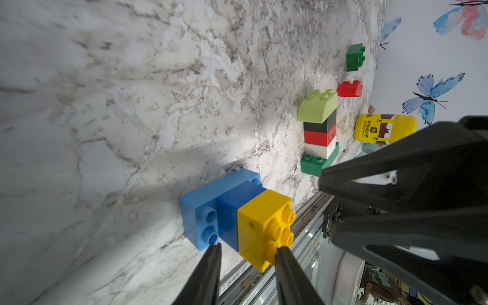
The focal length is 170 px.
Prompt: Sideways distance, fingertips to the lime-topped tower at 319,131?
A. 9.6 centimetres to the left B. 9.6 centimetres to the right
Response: B

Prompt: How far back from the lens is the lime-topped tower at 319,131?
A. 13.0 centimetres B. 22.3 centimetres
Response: B

